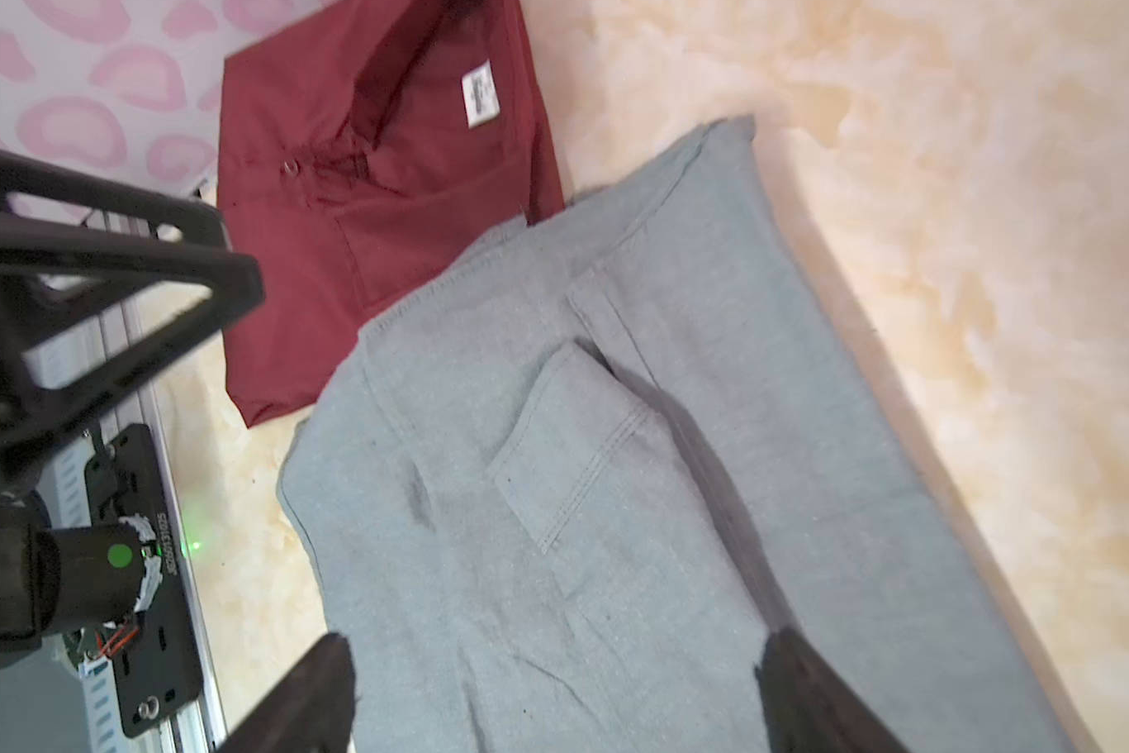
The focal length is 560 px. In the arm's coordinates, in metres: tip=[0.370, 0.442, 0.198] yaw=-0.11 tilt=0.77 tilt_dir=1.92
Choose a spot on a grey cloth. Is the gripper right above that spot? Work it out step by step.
Grey cloth: pixel (596, 474)
Where the gripper would land: (697, 543)
Offset right in the picture ≈ -0.047 m
Offset up in the picture ≈ 0.029 m
Picture right, in the arm's axes = (cos(yaw), sin(yaw)) = (cos(-0.11), sin(-0.11)) = (0.994, -0.110)
Picture up, in the arm's axes = (-sin(yaw), cos(yaw)) = (0.110, 0.994)
Move = offset right * picture right + offset up * picture up = -0.047 * (0.994, -0.110) + 0.029 * (0.110, 0.994) = (-0.044, 0.034) m
Target = tip + move = (0.370, 0.442) + (-0.044, 0.034) = (0.326, 0.476) m
Length of the move = sqrt((-0.044)^2 + 0.034^2) = 0.056 m
Lined up (within 0.02 m)? 0.056 >= 0.02, so no
